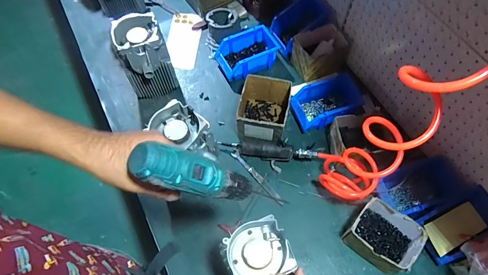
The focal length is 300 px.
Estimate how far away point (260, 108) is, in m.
0.803
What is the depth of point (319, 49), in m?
0.898
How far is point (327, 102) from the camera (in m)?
0.830
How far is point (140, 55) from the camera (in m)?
0.778
